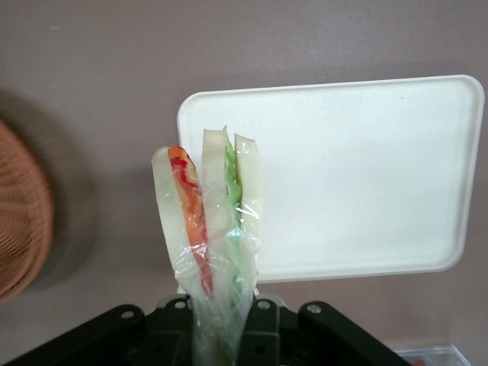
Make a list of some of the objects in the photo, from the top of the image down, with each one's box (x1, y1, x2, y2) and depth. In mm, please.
white tray: [178, 75, 484, 282], 395 mm
brown wicker basket: [0, 120, 53, 303], 390 mm

